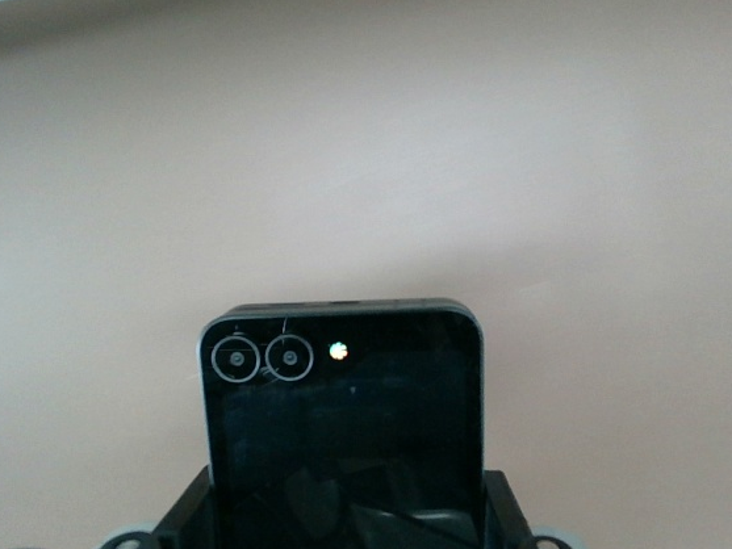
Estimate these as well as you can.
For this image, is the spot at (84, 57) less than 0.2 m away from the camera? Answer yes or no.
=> No.
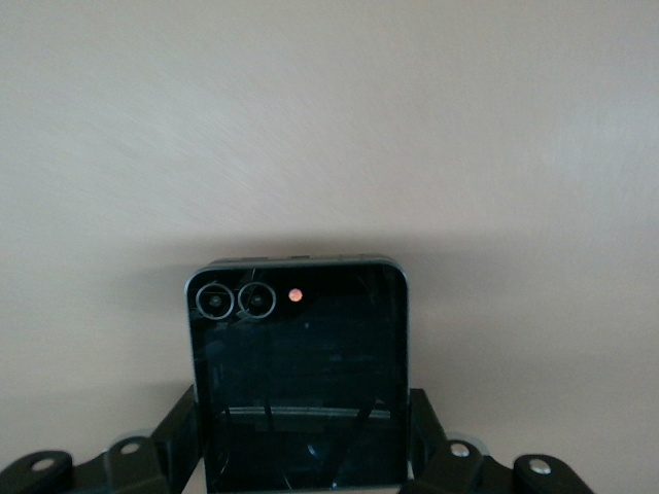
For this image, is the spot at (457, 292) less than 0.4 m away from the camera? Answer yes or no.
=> Yes.
